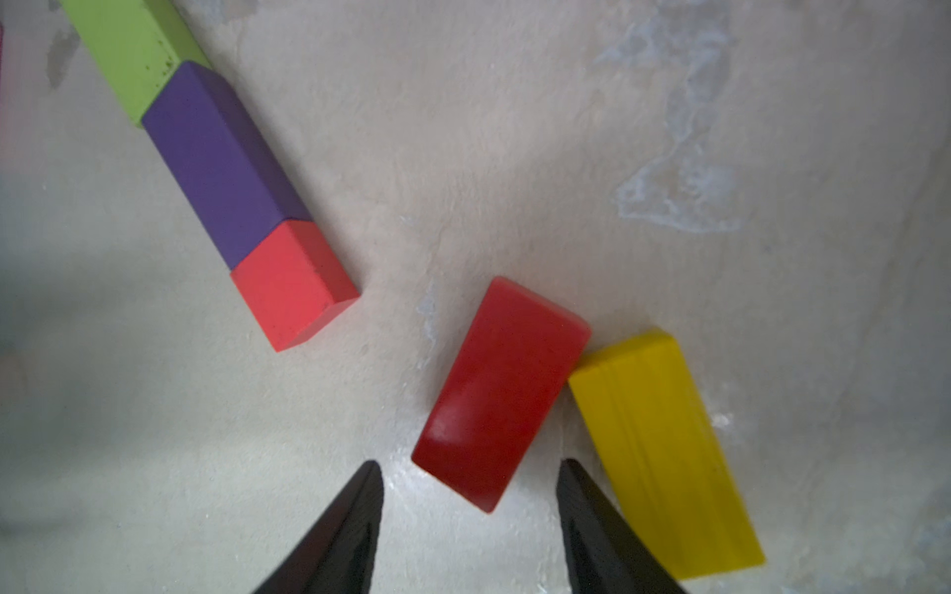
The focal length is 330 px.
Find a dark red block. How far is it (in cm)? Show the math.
Pixel: (502, 391)
Opposite edges: (450, 370), (544, 420)
Apparent span = sqrt((544 - 450)**2 + (420 - 370)**2) = 106 px
Actual span ~ 3.0 cm
Depth = focal length * actual span / apparent span = 330 * 3.0 / 106 = 9.3 cm
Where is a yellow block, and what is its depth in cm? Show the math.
Pixel: (664, 452)
Opposite edges: (612, 485), (718, 441)
Apparent span = sqrt((718 - 612)**2 + (485 - 441)**2) = 115 px
Actual span ~ 2.9 cm
Depth = focal length * actual span / apparent span = 330 * 2.9 / 115 = 8.3 cm
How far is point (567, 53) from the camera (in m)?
0.10
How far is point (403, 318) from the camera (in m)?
0.12
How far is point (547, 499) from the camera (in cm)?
11.1
